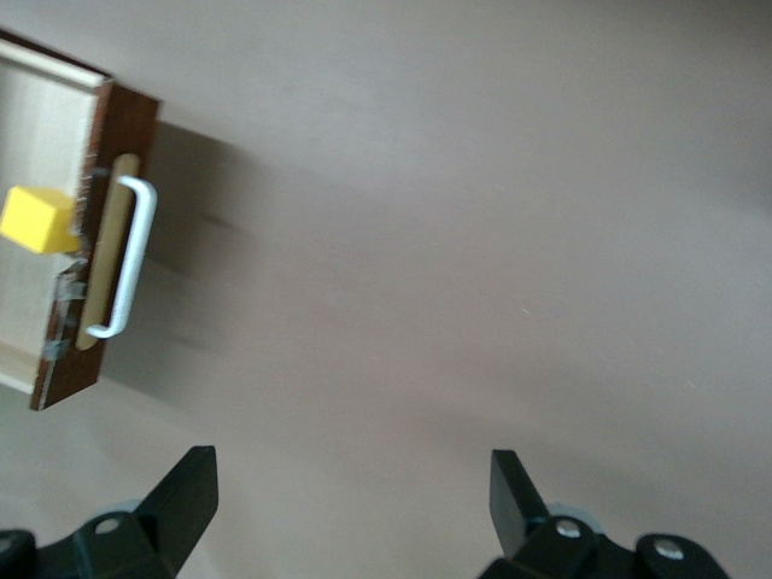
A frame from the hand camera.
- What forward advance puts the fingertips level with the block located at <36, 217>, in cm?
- 29.6 cm
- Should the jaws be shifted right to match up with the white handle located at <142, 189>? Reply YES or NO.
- NO
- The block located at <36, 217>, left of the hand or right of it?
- left
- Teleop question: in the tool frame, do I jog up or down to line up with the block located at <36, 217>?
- up
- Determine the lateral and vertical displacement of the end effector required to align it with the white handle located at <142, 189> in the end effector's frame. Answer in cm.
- 22.4 cm to the left / 12.4 cm up
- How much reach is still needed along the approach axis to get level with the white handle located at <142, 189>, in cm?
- 30.2 cm
